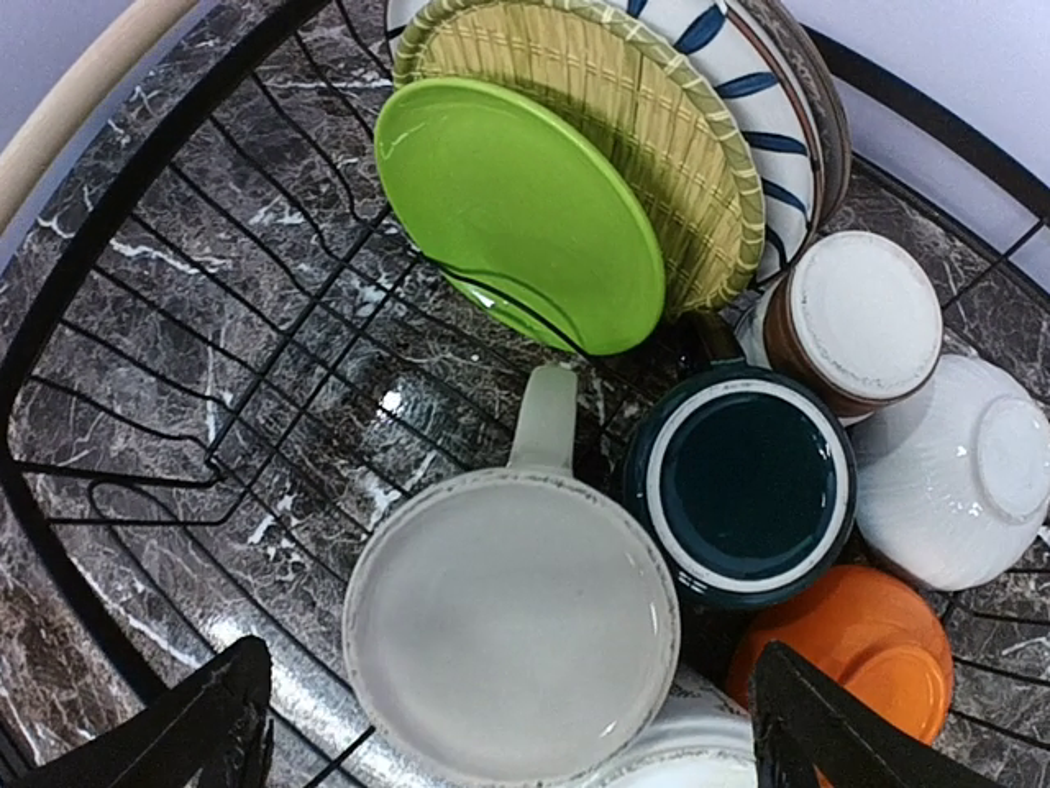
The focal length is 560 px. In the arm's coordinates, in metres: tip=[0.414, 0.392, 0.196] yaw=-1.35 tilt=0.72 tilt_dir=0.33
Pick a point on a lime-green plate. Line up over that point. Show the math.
Lime-green plate: pixel (497, 187)
Going straight down, the gripper lands at: (520, 661)
Error right in the picture ≈ -0.014 m
Error up in the picture ≈ 0.170 m
Picture right, in the arm's axes = (cos(yaw), sin(yaw)) = (cos(-1.35), sin(-1.35)) = (0.219, -0.976)
Picture up, in the arm's axes = (-sin(yaw), cos(yaw)) = (0.976, 0.219)
Move = error right × picture right + error up × picture up = -0.014 × (0.219, -0.976) + 0.170 × (0.976, 0.219) = (0.163, 0.051) m
Target = tip + move = (0.414, 0.392) + (0.163, 0.051) = (0.577, 0.443) m
Length of the move = √(0.163² + 0.051²) = 0.171 m
Lined up before moving (within 0.02 m)? 0.171 ≥ 0.02, so no
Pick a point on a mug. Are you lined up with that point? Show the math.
Mug: pixel (512, 632)
Going straight down, the gripper lands at: (520, 661)
Error right in the picture ≈ -0.002 m
Error up in the picture ≈ 0.007 m
Picture right, in the arm's axes = (cos(yaw), sin(yaw)) = (cos(-1.35), sin(-1.35)) = (0.219, -0.976)
Picture up, in the arm's axes = (-sin(yaw), cos(yaw)) = (0.976, 0.219)
Move = error right × picture right + error up × picture up = -0.002 × (0.219, -0.976) + 0.007 × (0.976, 0.219) = (0.006, 0.003) m
Target = tip + move = (0.414, 0.392) + (0.006, 0.003) = (0.420, 0.395) m
Length of the move = √(0.006² + 0.003²) = 0.007 m
Lined up (within 0.02 m)? 0.007 < 0.02, so yes
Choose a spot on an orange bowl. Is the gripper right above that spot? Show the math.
Orange bowl: pixel (858, 623)
Going straight down, the gripper lands at: (520, 661)
Error right in the picture ≈ 0.130 m
Error up in the picture ≈ -0.016 m, ignoring height (the point only appears above the landing spot because of the viewpoint)
Picture right, in the arm's axes = (cos(yaw), sin(yaw)) = (cos(-1.35), sin(-1.35)) = (0.219, -0.976)
Picture up, in the arm's axes = (-sin(yaw), cos(yaw)) = (0.976, 0.219)
Move = error right × picture right + error up × picture up = 0.130 × (0.219, -0.976) + (-0.016) × (0.976, 0.219) = (0.013, -0.130) m
Target = tip + move = (0.414, 0.392) + (0.013, -0.130) = (0.427, 0.262) m
Length of the move = √(0.013² + (-0.130)²) = 0.131 m
Lined up (within 0.02 m)? 0.131 ≥ 0.02, so no
